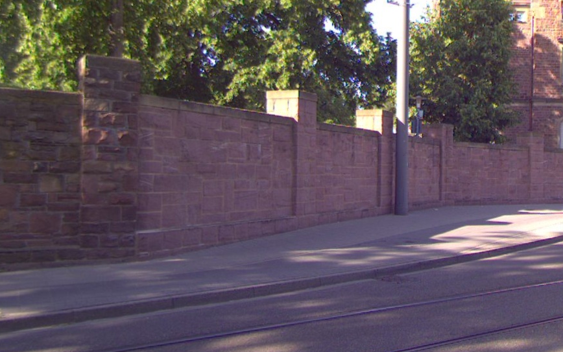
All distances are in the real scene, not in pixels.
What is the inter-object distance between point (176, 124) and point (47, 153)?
189 centimetres

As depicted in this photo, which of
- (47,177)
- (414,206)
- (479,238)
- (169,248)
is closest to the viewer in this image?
(47,177)

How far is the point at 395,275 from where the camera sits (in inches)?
351

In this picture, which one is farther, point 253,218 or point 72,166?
point 253,218

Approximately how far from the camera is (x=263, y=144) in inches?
486

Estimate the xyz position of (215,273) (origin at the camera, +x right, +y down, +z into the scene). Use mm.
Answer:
(-800, 1174, 8337)

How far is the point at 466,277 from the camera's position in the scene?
27.9ft

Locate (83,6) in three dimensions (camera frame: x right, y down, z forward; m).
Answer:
(-5.30, -4.49, 18.94)

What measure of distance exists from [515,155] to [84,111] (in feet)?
57.2

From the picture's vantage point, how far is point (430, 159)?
20.1m

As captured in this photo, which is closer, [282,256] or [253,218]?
[282,256]

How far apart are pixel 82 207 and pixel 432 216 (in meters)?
8.74

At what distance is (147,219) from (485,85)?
724 inches

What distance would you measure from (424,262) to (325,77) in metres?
24.2

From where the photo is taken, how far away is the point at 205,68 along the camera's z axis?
39627 millimetres

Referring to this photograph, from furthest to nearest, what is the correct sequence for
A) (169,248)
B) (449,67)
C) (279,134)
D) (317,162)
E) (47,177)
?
1. (449,67)
2. (317,162)
3. (279,134)
4. (169,248)
5. (47,177)

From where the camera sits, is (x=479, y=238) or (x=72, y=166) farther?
(x=479, y=238)

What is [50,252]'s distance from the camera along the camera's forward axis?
929 cm

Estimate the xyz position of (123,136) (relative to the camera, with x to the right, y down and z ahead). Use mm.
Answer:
(-2165, -539, 9620)

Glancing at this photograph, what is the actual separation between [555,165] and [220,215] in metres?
17.3

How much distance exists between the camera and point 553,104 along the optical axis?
1599 inches

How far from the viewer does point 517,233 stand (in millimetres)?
12519

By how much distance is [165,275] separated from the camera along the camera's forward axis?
27.3 feet
